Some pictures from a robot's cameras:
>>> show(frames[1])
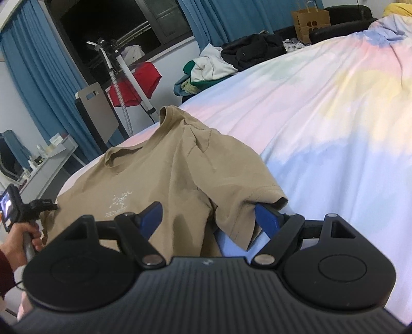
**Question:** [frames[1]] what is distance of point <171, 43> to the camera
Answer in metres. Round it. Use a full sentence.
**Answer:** The camera is separated from point <171, 43> by 1.4 meters.

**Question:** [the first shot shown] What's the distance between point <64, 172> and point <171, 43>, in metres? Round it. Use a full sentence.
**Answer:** Measured in 3D, the distance from point <64, 172> to point <171, 43> is 1.7 meters.

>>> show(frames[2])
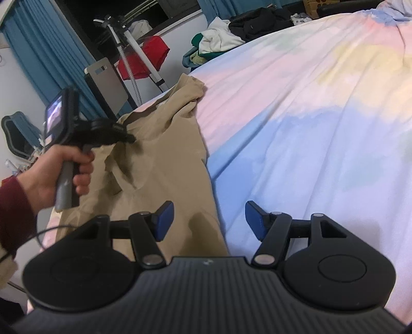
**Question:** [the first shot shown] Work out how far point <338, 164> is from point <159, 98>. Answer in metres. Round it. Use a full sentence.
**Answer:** Point <159, 98> lies at a distance from point <338, 164> of about 1.6 meters.

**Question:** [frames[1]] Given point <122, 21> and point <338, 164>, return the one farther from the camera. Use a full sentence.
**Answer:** Of the pair point <122, 21> and point <338, 164>, the one farther out is point <122, 21>.

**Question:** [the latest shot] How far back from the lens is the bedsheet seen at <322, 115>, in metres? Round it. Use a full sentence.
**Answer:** The bedsheet seen at <322, 115> has a depth from the camera of 0.2 meters.

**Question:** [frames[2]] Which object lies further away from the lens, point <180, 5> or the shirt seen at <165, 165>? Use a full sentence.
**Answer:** Looking at point <180, 5> and the shirt seen at <165, 165>, the one further back is point <180, 5>.

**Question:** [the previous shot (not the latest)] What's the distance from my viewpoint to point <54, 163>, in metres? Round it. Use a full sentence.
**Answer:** Seen from the camera, point <54, 163> lies at a depth of 1.2 meters.

